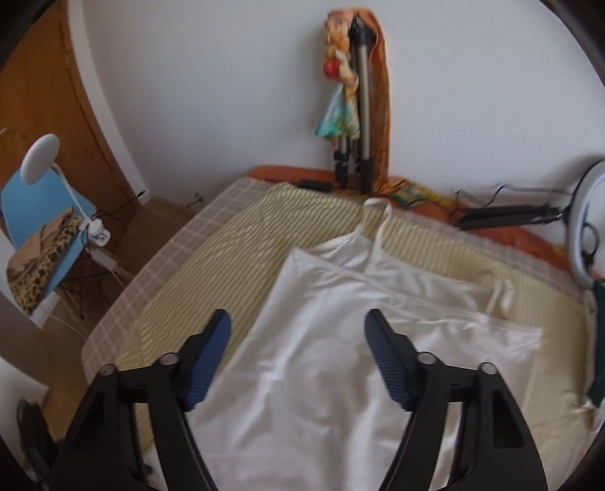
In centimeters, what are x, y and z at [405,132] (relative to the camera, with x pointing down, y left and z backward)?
(-19.7, -17.3, -32.0)

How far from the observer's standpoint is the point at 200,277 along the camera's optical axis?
0.325 metres

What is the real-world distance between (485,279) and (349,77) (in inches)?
12.67

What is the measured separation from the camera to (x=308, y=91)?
361 mm

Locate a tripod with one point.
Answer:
[365,113]

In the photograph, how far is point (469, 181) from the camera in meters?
0.308

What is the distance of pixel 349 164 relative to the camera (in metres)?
0.386

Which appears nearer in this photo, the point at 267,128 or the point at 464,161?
the point at 464,161

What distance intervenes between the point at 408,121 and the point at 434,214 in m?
0.158

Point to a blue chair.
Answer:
(42, 212)

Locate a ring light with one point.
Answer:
(590,212)

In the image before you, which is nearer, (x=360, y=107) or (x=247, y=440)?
(x=247, y=440)

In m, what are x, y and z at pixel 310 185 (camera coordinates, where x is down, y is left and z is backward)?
(-0.127, -0.020, -0.431)

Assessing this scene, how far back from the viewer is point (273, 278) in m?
0.299

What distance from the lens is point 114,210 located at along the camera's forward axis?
1.021 metres

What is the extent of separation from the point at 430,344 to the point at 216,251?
32.6 cm

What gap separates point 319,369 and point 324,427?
59 millimetres

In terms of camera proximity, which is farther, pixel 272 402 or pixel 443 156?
pixel 443 156

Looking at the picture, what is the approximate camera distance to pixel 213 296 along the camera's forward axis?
29.6 cm

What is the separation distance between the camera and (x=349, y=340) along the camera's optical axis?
22.0cm
